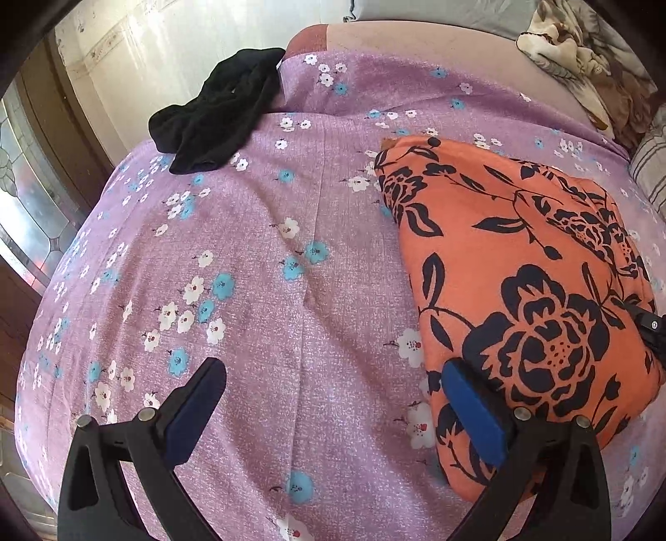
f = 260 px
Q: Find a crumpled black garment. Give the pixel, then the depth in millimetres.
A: [221, 117], 326 millimetres
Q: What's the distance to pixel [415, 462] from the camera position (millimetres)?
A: 106
